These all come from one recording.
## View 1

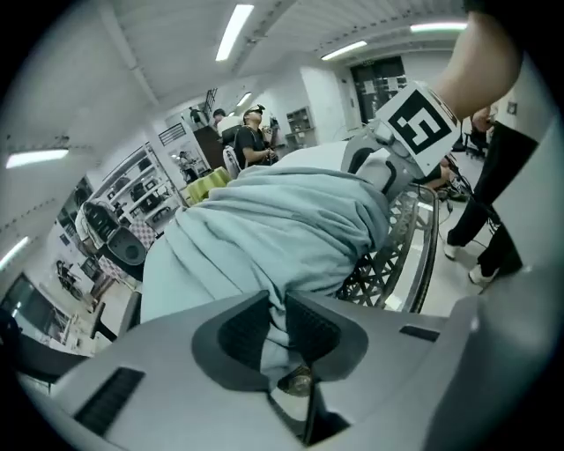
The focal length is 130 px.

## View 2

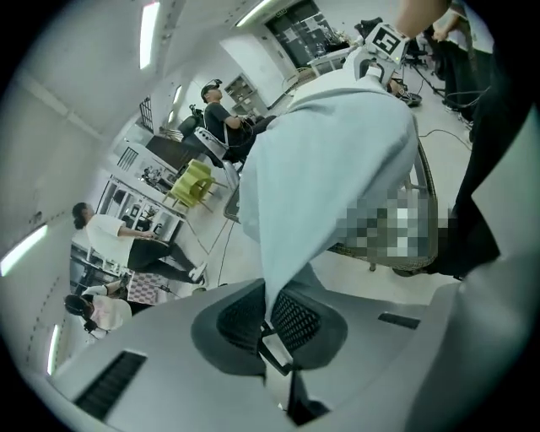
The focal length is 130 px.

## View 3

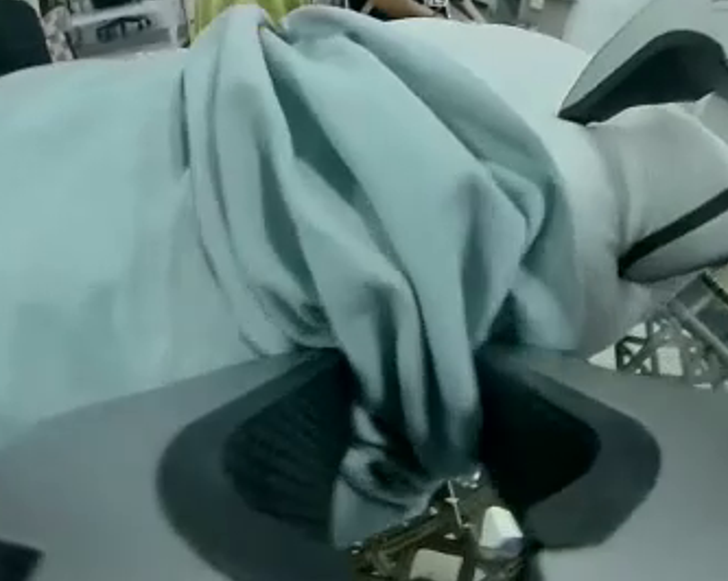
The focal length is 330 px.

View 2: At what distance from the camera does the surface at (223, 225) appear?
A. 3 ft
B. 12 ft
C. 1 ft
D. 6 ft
D
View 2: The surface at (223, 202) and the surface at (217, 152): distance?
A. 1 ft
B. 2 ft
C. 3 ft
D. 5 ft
C
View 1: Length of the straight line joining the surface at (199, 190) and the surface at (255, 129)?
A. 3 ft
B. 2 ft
A
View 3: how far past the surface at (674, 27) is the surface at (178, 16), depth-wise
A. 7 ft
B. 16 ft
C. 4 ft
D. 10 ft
A
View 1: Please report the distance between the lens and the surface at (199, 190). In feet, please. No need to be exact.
5 ft
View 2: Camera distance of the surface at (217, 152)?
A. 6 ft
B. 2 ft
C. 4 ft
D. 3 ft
C
